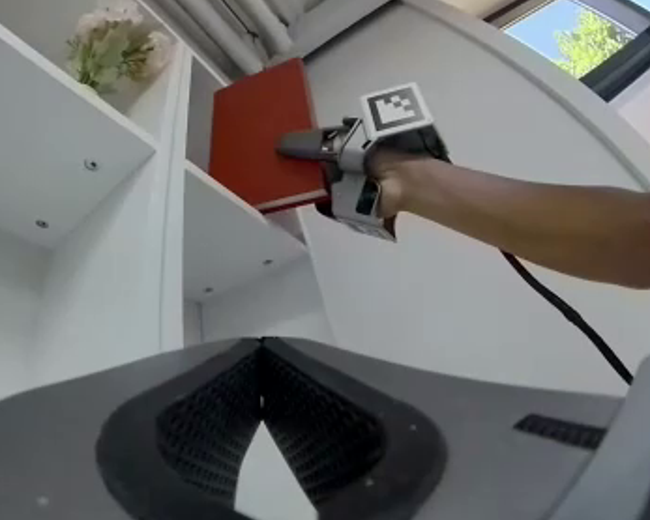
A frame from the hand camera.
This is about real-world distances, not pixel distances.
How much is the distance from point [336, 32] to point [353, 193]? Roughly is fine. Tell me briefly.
Just about 1309mm.
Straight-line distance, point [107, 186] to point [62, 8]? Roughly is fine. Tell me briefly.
Estimated: 367mm.
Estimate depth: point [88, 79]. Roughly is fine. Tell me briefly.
Estimated at 226mm.
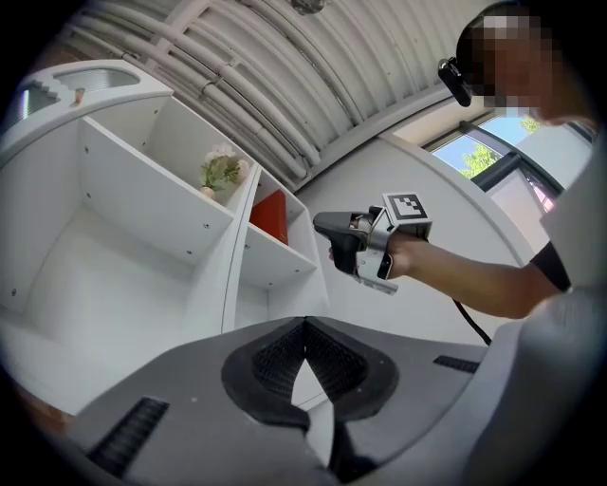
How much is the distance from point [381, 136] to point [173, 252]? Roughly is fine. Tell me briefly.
Just about 1676mm.
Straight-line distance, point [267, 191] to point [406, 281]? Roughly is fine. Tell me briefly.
Estimated: 710mm.
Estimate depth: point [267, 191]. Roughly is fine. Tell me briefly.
Estimated at 550mm.
